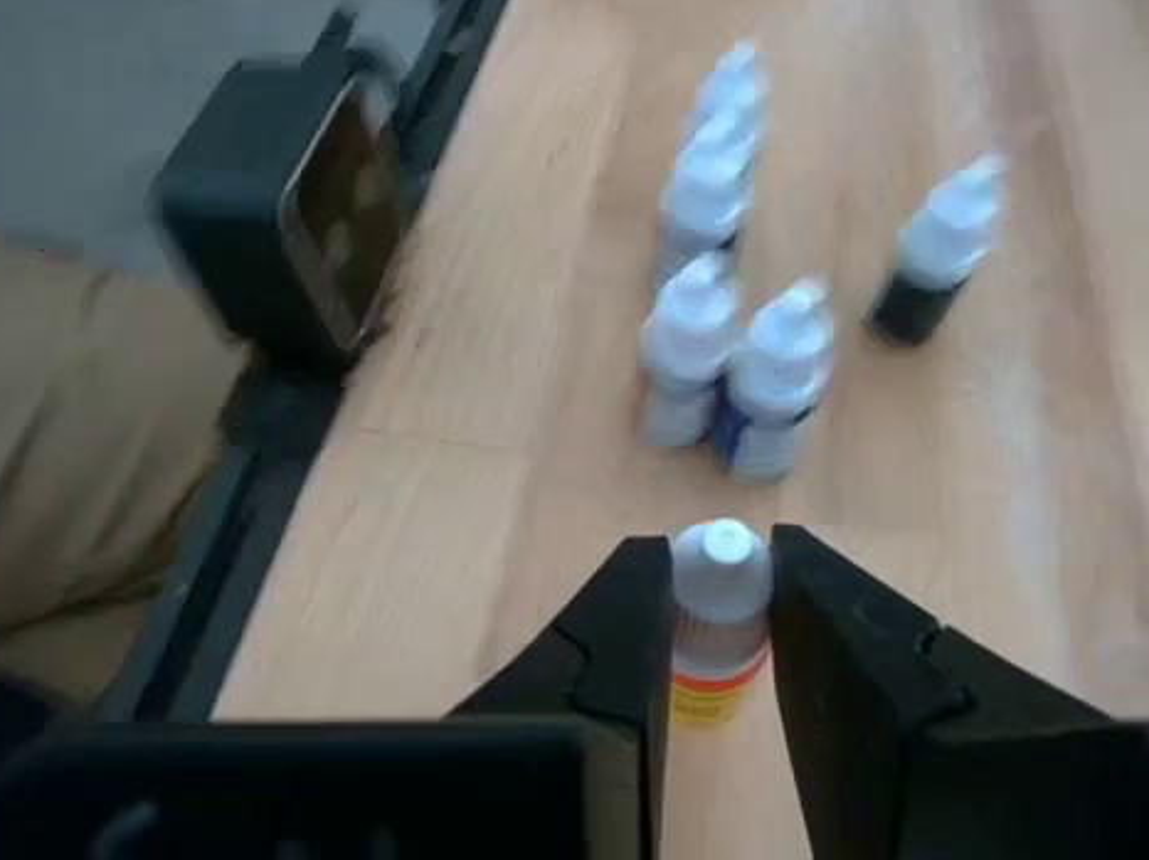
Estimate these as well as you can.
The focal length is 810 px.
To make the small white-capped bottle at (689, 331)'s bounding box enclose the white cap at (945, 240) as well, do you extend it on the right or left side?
right
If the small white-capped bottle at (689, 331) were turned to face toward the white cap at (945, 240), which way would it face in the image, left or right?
right
